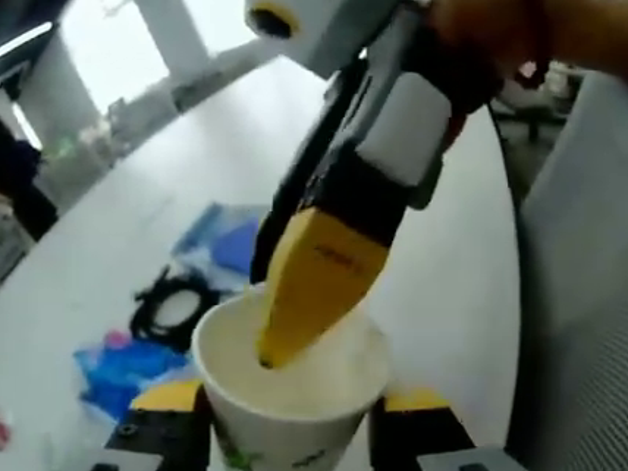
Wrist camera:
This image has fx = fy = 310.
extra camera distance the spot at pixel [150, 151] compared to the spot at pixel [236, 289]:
622 mm
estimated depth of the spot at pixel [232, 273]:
328 mm
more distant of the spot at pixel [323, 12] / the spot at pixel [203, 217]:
The spot at pixel [203, 217]
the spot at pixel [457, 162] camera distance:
382 mm
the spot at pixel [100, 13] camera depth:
2259 mm
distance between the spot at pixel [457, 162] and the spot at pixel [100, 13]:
4061 mm
